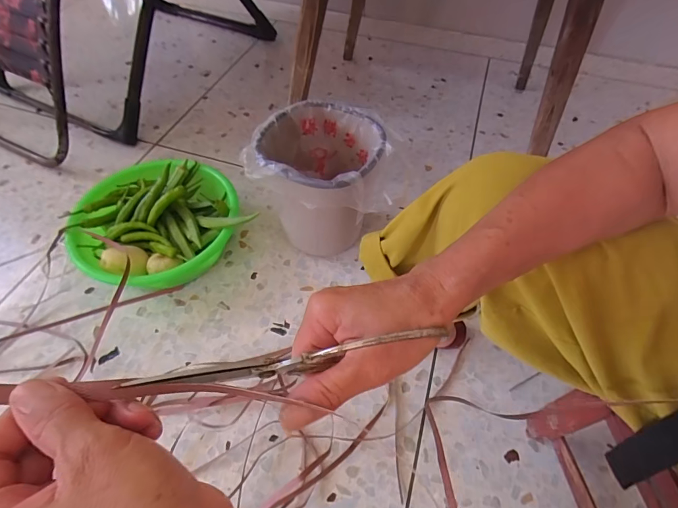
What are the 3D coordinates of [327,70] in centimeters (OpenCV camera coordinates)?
(-4.2, -66.9, 135.7)

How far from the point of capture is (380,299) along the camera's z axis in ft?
0.741

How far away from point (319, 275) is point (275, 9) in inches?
56.57

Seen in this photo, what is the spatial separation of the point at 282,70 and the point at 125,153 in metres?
0.639

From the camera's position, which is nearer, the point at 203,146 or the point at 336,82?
the point at 203,146

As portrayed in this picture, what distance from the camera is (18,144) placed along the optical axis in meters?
1.063

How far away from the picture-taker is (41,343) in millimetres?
722

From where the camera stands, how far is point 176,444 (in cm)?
62.0

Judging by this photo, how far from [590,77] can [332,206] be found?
49.90 inches

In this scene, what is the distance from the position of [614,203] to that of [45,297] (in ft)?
3.199

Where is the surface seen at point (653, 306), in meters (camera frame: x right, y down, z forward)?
(0.263, 0.044, 0.311)

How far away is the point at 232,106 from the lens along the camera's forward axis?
1.216m

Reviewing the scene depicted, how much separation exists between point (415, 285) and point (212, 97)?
1255 millimetres

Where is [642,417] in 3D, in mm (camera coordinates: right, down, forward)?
(288, 155, 352)

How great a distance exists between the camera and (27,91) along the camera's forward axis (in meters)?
1.216

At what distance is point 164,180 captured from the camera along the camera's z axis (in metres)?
0.789

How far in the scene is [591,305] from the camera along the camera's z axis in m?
0.326

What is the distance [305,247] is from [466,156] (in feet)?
1.959

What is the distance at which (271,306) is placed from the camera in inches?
30.76

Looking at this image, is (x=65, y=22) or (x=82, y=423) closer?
(x=82, y=423)

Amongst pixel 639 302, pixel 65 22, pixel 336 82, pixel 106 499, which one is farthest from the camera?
pixel 65 22

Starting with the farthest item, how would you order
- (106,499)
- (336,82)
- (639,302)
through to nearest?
(336,82)
(639,302)
(106,499)

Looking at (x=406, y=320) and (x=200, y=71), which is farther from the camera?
(x=200, y=71)
